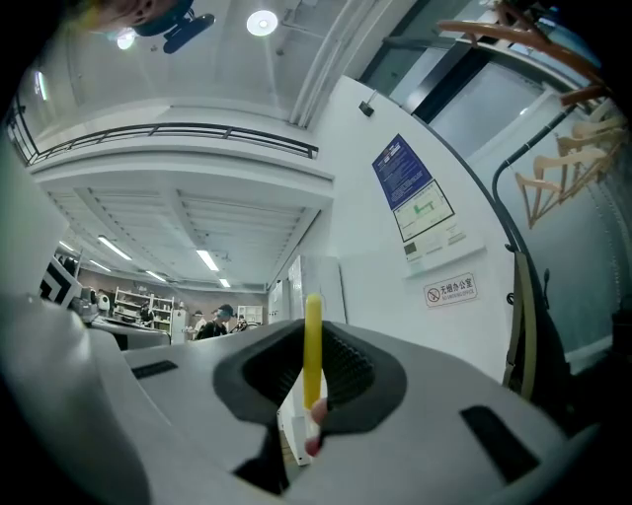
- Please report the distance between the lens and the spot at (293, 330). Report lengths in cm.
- Depth: 9.0cm.
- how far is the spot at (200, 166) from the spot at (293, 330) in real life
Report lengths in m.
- It's about 1.733m.
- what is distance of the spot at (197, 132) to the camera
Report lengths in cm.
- The spot at (197, 132) sits about 154.7cm away.
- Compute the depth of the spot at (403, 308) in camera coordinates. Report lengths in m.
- Roughly 0.730m from the viewpoint.
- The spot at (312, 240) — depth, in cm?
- It's roughly 212.6cm from the lens.
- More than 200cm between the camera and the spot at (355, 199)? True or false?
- false
